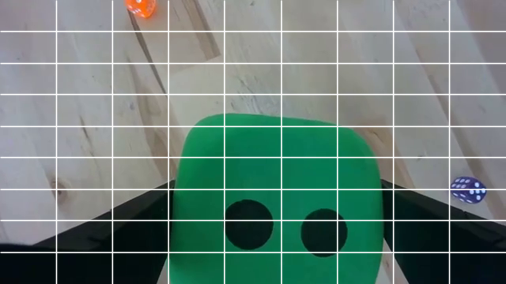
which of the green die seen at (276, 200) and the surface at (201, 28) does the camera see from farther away the surface at (201, 28)
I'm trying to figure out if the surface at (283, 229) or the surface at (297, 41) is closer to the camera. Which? the surface at (283, 229)
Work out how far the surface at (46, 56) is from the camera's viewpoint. approximately 14.8 centimetres
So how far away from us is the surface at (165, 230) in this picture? approximately 8.8 centimetres
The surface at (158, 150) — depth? approximately 15.2 centimetres
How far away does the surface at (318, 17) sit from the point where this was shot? approximately 16.6 centimetres
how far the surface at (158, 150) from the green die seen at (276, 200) approximately 8.9 centimetres
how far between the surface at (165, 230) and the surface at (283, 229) approximately 4.3 centimetres
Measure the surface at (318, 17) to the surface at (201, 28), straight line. approximately 7.5 centimetres
